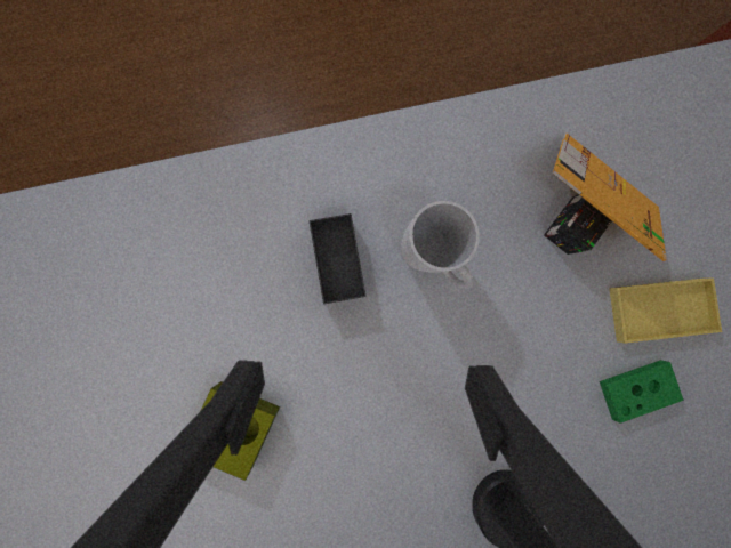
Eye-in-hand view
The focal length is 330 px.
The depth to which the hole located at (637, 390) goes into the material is 1 centimetre.
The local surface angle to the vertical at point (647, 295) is 90°.
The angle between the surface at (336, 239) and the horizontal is 0°.
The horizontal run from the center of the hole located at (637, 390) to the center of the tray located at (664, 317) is 12 centimetres.
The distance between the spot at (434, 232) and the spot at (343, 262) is 13 centimetres.
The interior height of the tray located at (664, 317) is 1 centimetre.
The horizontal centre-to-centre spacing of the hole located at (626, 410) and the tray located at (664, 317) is 15 centimetres.
